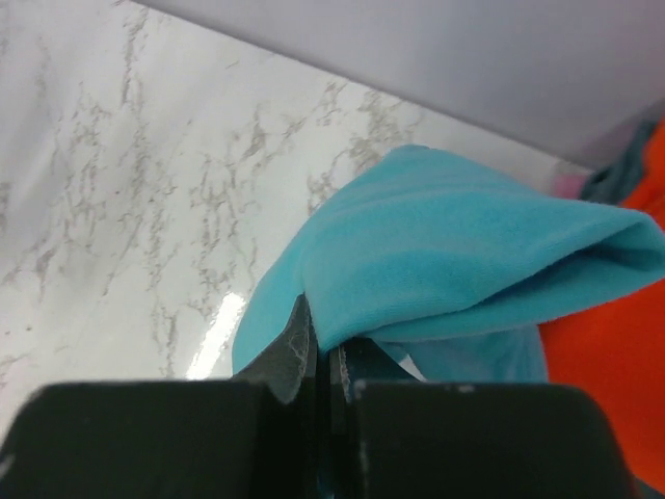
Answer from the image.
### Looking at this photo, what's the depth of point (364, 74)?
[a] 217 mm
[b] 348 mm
[b] 348 mm

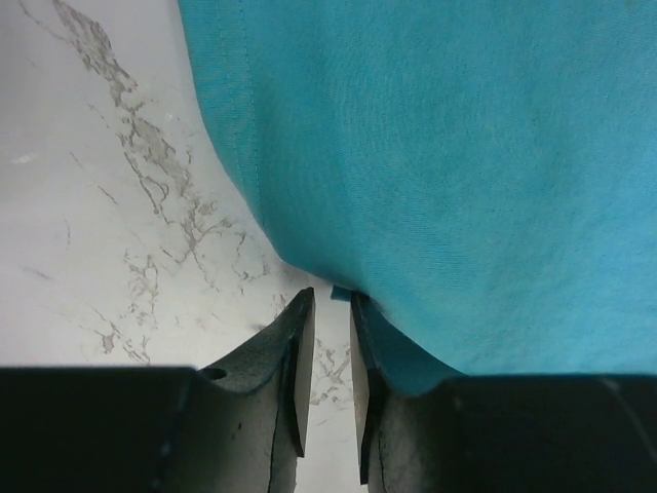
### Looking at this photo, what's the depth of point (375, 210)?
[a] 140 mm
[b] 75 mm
[a] 140 mm

